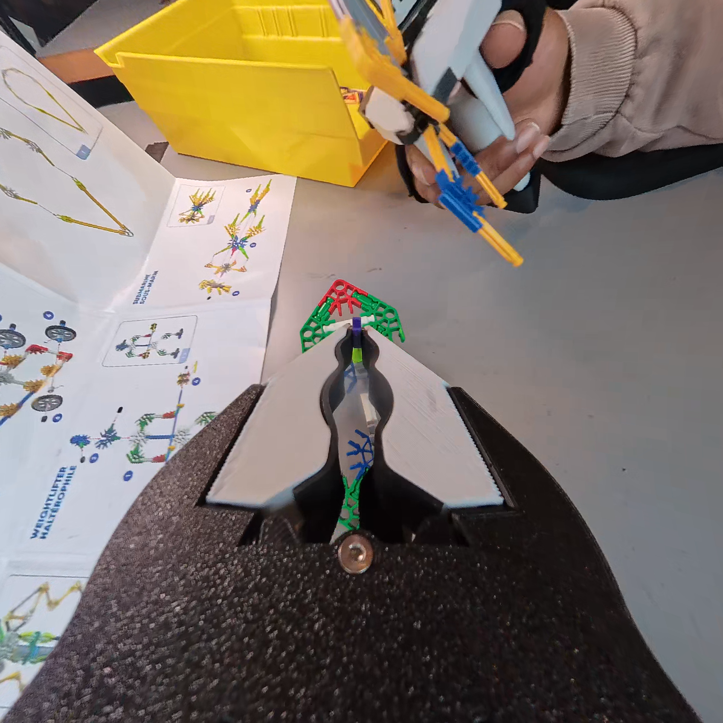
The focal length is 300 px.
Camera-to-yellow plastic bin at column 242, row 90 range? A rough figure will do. 27 centimetres.
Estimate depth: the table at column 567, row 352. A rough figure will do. 21 centimetres.
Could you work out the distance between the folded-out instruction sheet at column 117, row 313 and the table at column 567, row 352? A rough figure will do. 37 centimetres.
